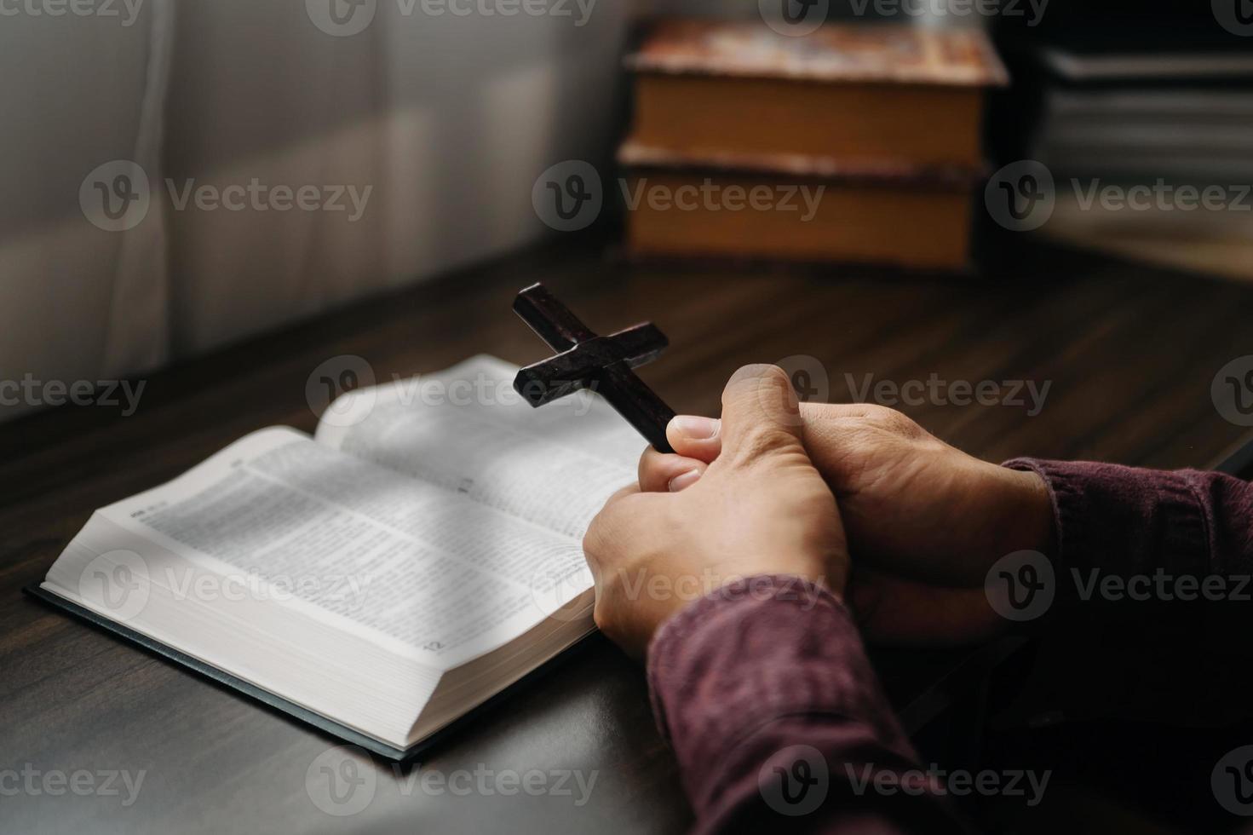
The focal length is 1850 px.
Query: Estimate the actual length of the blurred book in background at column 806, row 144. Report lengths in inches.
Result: Approx. 8.7 inches
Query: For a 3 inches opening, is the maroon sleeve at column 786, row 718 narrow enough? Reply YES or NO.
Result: NO
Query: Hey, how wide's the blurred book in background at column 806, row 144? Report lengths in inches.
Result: Approx. 5.4 inches
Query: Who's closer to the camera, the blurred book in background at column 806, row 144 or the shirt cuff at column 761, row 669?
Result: The shirt cuff
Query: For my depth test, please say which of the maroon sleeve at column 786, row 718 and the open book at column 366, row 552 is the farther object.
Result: The open book
